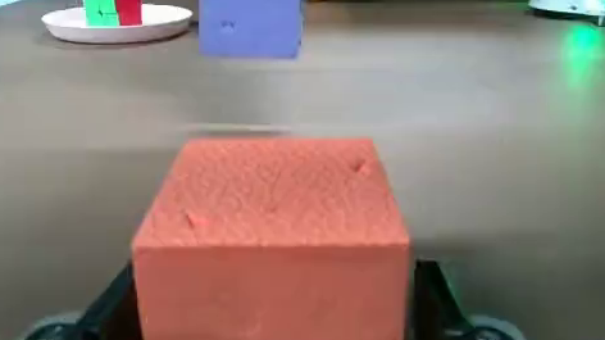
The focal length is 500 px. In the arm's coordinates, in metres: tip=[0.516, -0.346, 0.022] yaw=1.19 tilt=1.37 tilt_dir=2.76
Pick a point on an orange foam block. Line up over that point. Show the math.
Orange foam block: pixel (269, 246)
Spot straight below the gripper: (287, 271)
Gap right in the picture ≈ -0.001 m
Gap up in the picture ≈ -0.038 m (as if seen from straight overhead; perspective puts the point's pixel above the landing spot)
Picture right, in the arm's axes = (cos(yaw), sin(yaw)) = (cos(1.19), sin(1.19)) = (0.372, 0.928)
Picture up, in the arm's axes = (-sin(yaw), cos(yaw)) = (-0.928, 0.372)
Move = gap right · picture right + gap up · picture up = -0.001 · (0.372, 0.928) + (-0.038) · (-0.928, 0.372) = (0.035, -0.015) m
New position = tip + move = (0.516, -0.346) + (0.035, -0.015) = (0.551, -0.361) m
Length of the move = √(0.035² + (-0.015)²) = 0.038 m
Lined up before moving (within 0.02 m)? 0.038 ≥ 0.02, so no
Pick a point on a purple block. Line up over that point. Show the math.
Purple block: pixel (250, 9)
Spot straight below the gripper: (287, 271)
Gap right in the picture ≈ -0.026 m
Gap up in the picture ≈ 0.135 m
Picture right, in the arm's axes = (cos(yaw), sin(yaw)) = (cos(1.19), sin(1.19)) = (0.372, 0.928)
Picture up, in the arm's axes = (-sin(yaw), cos(yaw)) = (-0.928, 0.372)
Move = gap right · picture right + gap up · picture up = -0.026 · (0.372, 0.928) + 0.135 · (-0.928, 0.372) = (-0.135, 0.026) m
New position = tip + move = (0.516, -0.346) + (-0.135, 0.026) = (0.381, -0.320) m
Length of the move = √((-0.135)² + 0.026²) = 0.137 m
Lined up before moving (within 0.02 m)? 0.137 ≥ 0.02, so no
